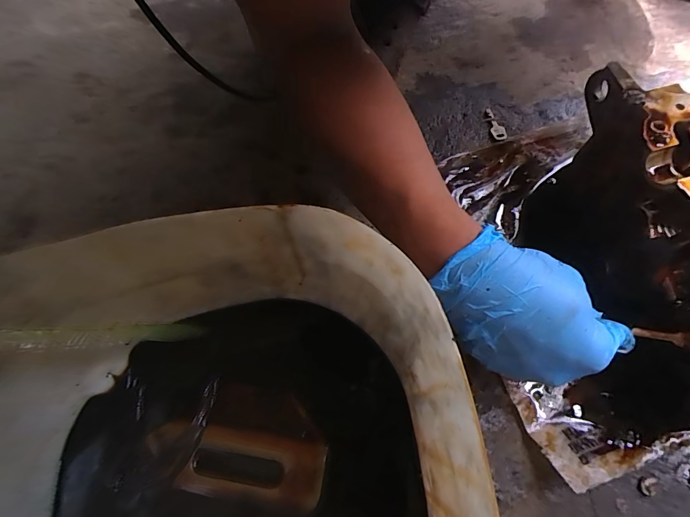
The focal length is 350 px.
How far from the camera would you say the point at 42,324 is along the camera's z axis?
9.27 inches

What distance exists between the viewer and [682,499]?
269mm

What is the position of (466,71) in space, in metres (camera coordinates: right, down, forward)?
(0.149, -0.230, 0.434)

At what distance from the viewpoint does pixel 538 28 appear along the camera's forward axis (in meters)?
0.45

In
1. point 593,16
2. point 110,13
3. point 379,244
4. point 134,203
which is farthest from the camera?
point 110,13

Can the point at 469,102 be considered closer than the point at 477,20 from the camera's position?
Yes

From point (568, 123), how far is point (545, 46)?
0.11 meters

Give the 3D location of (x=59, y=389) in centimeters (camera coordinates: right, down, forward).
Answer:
(-21.7, 10.0, 27.0)

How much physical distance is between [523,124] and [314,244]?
317 mm

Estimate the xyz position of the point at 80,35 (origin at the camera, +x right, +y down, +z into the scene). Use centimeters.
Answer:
(-34.6, -29.1, 46.3)

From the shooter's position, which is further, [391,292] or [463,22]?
[463,22]

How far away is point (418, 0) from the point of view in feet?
1.33

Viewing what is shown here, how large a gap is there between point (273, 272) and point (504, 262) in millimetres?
162

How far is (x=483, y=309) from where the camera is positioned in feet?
0.70

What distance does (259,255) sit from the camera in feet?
0.80

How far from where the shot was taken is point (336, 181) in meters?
0.38

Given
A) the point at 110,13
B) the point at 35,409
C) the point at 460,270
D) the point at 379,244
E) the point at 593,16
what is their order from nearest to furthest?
1. the point at 379,244
2. the point at 460,270
3. the point at 35,409
4. the point at 593,16
5. the point at 110,13

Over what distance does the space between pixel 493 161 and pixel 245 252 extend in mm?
292

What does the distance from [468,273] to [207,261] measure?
16.8cm

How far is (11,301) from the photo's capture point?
209 millimetres

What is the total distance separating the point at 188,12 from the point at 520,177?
1.618 ft

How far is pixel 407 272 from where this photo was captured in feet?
0.59

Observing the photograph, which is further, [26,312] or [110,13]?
[110,13]
